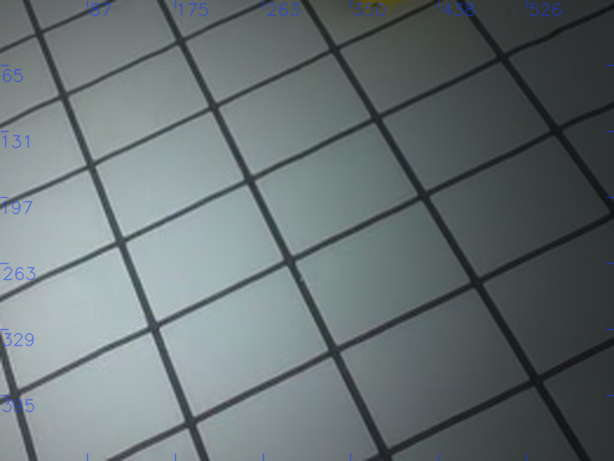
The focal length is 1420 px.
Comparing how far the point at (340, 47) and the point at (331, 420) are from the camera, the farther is the point at (340, 47).
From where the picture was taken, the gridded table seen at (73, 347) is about 45.4 centimeters away.
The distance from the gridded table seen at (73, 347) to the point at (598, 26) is 20.4 centimeters.
